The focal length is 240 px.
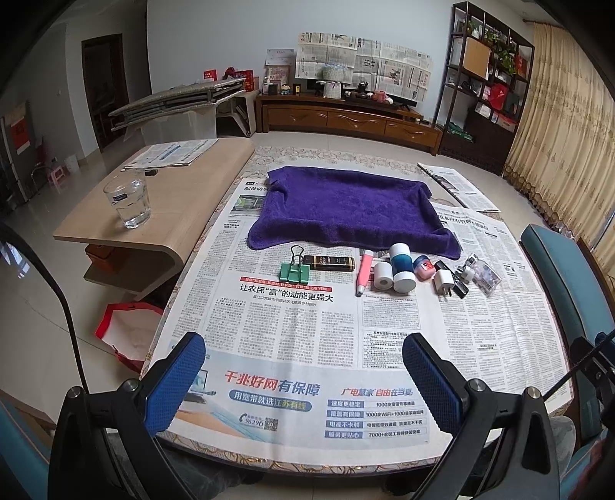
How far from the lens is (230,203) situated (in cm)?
47.5

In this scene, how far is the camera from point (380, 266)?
340mm

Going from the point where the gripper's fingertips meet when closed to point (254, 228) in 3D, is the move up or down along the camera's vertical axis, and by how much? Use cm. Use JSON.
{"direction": "up", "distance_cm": 10.0}

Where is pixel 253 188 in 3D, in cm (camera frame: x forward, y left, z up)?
(51.3, 11.5, 18.1)

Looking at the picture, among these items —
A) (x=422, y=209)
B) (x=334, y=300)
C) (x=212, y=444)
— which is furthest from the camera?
(x=422, y=209)

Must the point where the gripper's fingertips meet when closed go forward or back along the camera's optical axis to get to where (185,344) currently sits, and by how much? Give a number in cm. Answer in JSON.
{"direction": "back", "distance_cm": 4.1}

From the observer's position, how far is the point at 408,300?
0.330 m

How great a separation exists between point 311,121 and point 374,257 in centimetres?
203.4

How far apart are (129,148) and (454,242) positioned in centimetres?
304.2

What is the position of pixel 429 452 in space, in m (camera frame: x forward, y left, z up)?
(0.186, -0.149, -0.218)

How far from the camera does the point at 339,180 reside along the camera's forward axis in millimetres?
522

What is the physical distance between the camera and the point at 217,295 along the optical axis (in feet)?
1.060

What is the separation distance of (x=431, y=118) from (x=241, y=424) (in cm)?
295.4

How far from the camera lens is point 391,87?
1.640 m

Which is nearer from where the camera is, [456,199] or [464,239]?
[464,239]

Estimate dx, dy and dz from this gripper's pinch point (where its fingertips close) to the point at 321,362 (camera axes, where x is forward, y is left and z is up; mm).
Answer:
(138, -21, -79)

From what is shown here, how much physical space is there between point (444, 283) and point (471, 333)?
0.093 metres

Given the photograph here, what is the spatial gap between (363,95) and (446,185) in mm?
1707

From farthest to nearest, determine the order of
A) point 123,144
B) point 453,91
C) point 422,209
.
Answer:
1. point 123,144
2. point 453,91
3. point 422,209

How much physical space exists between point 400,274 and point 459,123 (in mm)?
2902

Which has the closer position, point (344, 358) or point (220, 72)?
point (344, 358)

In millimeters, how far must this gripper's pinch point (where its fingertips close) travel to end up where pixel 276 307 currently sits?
190

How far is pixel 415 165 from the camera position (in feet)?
2.258

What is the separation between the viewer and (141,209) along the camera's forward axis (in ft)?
1.114

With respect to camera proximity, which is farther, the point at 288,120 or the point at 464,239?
the point at 288,120

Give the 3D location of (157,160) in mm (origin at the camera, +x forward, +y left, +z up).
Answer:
(537, 426, 312)

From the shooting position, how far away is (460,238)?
44.1 cm
